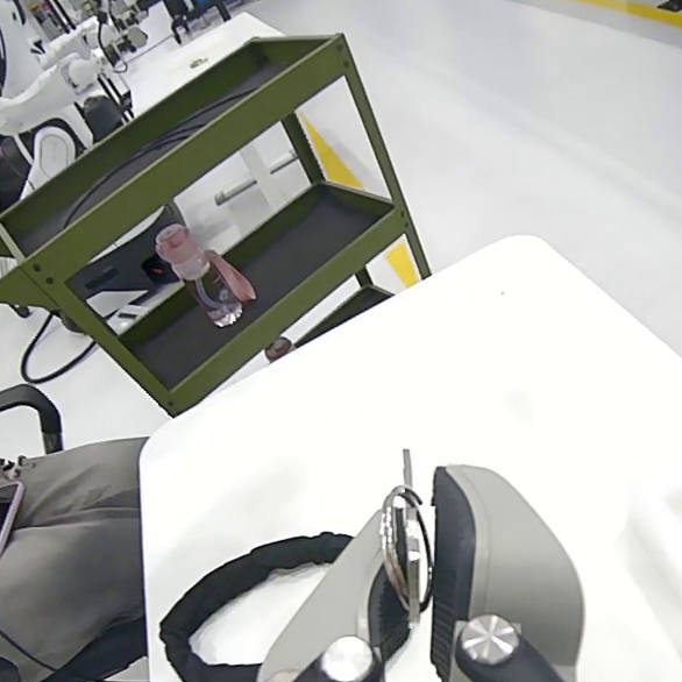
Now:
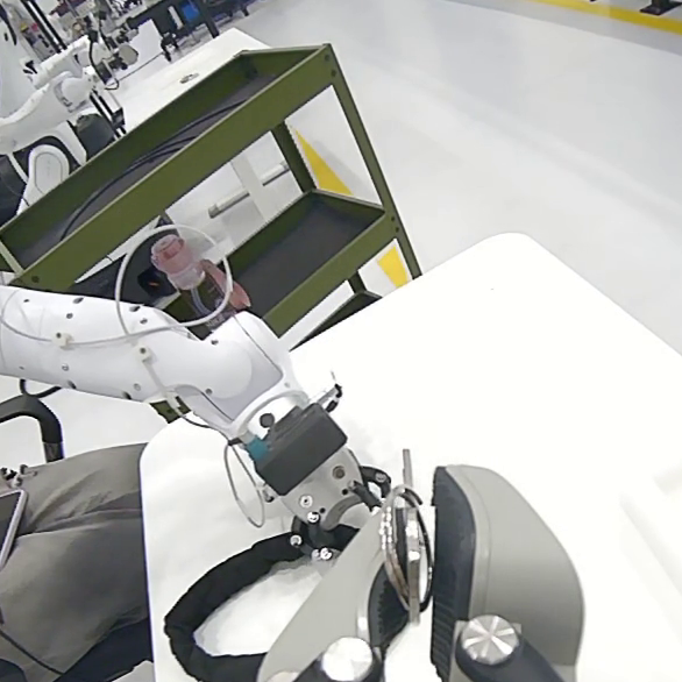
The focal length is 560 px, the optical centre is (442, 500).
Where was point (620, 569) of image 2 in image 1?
[628, 590]
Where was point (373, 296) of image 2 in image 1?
[381, 292]
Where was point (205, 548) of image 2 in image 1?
[202, 550]
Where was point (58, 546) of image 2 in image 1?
[55, 542]
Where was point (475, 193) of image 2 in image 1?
[485, 188]
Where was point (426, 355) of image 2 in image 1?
[434, 359]
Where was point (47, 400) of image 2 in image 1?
[47, 389]
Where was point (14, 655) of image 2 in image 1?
[8, 652]
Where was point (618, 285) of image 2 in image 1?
[628, 287]
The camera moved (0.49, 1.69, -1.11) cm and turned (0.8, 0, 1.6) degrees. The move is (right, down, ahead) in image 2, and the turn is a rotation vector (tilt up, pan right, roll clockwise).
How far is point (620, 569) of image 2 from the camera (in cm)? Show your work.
Same point in image 1: (628, 590)
Lens distortion: small
Without the rotation = (628, 590) rotated by (-0.8, 0, -1.6) degrees = (631, 593)
Disparity in y = 593 - 569 = 24 px
Pixels from centre = 593 - 500 = 93 px
Depth = (focal length · move down - pixels from centre · move ahead) / disparity = (560 · 1.69 - 93 · (-1.11)) / 24 = (946.4 - (-103.23)) / 24 = 1049.63 / 24 = 43.7 cm
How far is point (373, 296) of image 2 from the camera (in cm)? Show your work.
Same point in image 1: (381, 292)
Lens distortion: small
Without the rotation = (381, 292) rotated by (-0.8, 0, -1.6) degrees = (376, 303)
Disparity in y = 303 - 296 = 7 px, too small to triangulate
Depth ≈ 157.5 cm
